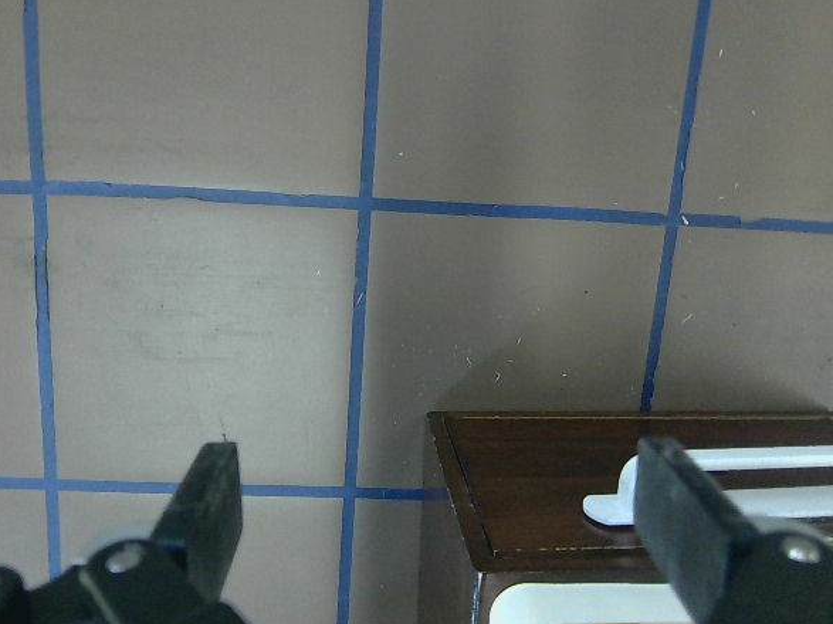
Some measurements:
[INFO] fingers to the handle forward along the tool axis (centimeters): 20.2
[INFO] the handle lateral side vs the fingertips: right
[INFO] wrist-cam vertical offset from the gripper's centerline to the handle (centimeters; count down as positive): 12.8
